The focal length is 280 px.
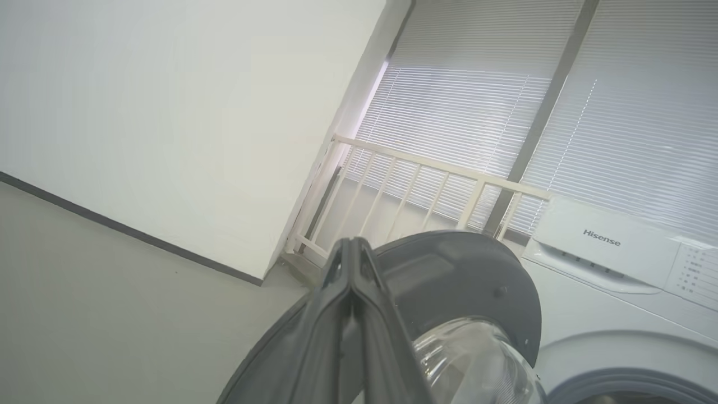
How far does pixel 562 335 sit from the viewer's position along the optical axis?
0.454 m

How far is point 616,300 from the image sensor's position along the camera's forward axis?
1.375 ft

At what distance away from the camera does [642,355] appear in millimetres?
398

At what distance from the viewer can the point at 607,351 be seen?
425 millimetres

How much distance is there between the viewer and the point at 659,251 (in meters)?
0.404

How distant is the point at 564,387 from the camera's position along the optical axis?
1.467 ft

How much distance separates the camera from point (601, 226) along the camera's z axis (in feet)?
1.481

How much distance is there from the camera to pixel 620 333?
1.372 ft

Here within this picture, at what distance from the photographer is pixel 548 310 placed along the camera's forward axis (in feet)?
1.518
